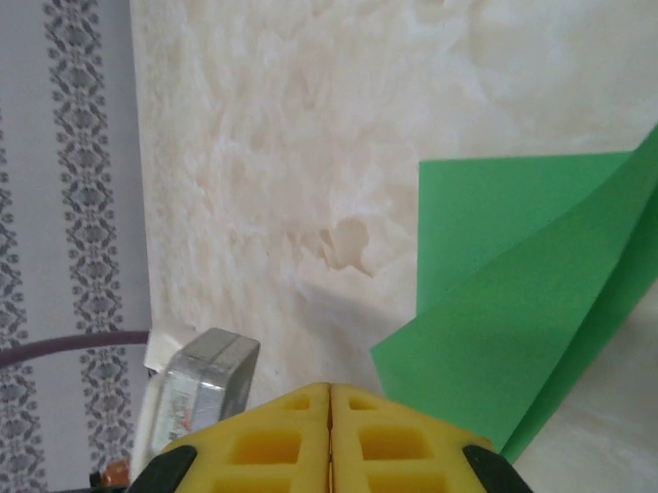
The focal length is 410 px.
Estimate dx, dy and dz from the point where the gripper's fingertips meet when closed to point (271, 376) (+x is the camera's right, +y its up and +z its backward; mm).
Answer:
(-41, -54, -195)

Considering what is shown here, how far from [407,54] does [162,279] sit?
1.601 ft

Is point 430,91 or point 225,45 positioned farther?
point 225,45

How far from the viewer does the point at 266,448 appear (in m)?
0.072

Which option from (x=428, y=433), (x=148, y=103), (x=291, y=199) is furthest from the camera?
(x=148, y=103)

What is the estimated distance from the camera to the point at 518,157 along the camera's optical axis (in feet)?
0.402

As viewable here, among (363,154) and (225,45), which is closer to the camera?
(363,154)

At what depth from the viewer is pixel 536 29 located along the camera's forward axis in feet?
0.376

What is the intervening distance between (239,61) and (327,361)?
214 mm

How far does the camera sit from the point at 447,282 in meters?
0.149

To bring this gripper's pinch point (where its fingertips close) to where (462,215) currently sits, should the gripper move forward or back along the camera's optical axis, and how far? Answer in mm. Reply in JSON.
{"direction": "forward", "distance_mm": 48}

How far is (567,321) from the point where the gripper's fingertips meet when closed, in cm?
6.4

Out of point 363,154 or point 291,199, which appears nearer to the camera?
point 363,154

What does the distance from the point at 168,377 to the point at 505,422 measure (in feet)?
0.377

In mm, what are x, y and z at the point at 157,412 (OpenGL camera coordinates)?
(-63, -59, -147)

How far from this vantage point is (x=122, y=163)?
2.141ft

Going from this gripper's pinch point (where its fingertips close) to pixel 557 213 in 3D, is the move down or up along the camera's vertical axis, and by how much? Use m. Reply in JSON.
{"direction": "up", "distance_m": 0.046}

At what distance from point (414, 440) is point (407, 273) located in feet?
0.332

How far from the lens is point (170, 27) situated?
0.418 metres

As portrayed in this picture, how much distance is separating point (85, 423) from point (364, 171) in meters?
0.732

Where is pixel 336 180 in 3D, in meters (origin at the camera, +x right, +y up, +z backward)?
(0.004, 0.035, -0.201)

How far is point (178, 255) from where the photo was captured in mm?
473

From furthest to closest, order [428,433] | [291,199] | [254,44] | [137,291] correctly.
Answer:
[137,291] → [254,44] → [291,199] → [428,433]

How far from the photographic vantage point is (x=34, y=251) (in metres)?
0.604

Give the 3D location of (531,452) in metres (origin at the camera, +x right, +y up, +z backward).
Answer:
(0.065, -0.065, -0.128)

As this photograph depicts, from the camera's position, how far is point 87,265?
0.646m

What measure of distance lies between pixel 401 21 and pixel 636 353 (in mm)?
137
